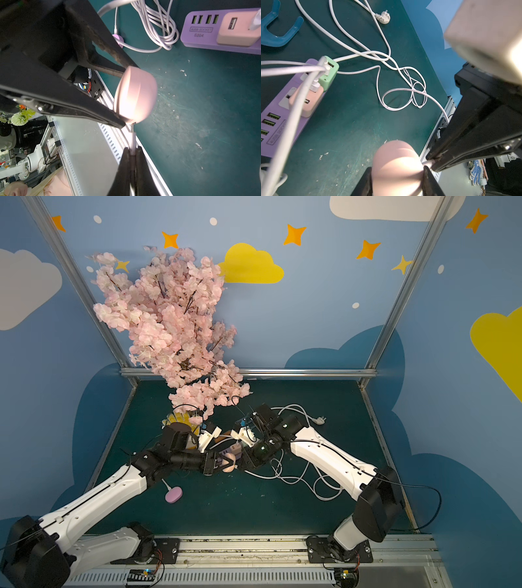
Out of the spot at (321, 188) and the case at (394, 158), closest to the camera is the case at (394, 158).
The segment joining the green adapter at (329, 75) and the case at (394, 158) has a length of 16.0 centimeters.
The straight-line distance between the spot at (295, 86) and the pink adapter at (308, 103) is 6.1 centimeters.
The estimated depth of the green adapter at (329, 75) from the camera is 17.8 centimeters.
